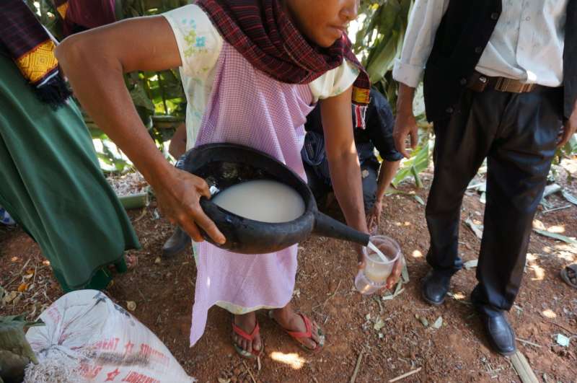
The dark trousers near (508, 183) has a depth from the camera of 149 cm.
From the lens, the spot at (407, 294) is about 185 cm away.
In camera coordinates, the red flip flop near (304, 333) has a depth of 160 cm.
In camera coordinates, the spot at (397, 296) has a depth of 184 cm.
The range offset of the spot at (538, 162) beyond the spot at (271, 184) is 34 cm.
